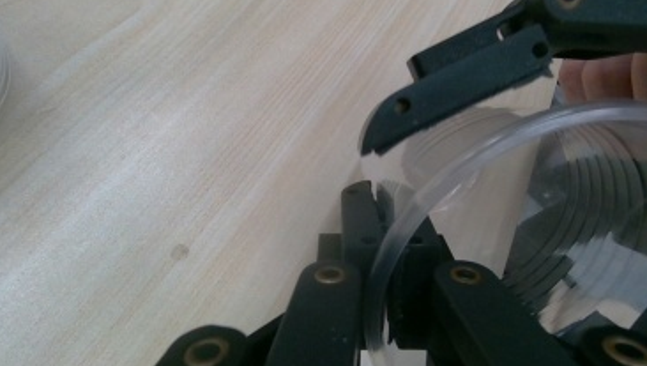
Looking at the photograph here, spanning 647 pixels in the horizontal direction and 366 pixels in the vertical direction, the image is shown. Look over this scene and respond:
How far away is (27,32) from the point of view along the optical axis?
15.3cm

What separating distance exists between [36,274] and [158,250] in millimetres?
38

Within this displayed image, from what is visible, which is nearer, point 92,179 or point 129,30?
point 92,179

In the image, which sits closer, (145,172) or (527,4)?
(527,4)

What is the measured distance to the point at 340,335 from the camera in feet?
0.19

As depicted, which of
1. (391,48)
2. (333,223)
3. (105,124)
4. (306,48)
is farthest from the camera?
(391,48)

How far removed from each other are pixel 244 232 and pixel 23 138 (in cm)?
8.6

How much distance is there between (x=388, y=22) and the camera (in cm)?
23.8

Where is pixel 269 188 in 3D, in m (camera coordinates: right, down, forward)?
(-0.024, 0.002, 0.174)

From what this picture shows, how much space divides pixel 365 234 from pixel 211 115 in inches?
4.50

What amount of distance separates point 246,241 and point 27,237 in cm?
7.5

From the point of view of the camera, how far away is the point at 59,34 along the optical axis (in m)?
0.16

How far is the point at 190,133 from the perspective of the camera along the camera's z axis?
0.17 meters

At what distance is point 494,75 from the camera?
75 millimetres

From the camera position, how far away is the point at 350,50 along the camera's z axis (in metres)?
0.22

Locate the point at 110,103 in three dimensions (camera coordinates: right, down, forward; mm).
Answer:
(-85, -32, 158)

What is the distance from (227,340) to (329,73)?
170 millimetres

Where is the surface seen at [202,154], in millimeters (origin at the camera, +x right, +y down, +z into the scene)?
(-51, -12, 166)

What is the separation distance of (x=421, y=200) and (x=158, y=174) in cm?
11.8

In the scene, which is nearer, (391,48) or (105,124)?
(105,124)

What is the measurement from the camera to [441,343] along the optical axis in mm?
73

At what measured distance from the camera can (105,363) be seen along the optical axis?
5.16 inches

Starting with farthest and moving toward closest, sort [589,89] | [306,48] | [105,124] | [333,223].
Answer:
[306,48] > [333,223] > [105,124] > [589,89]
